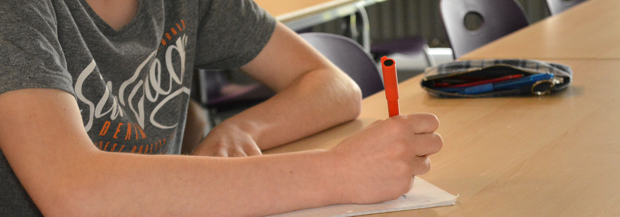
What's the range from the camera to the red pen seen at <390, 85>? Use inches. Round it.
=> It's 38 in away.
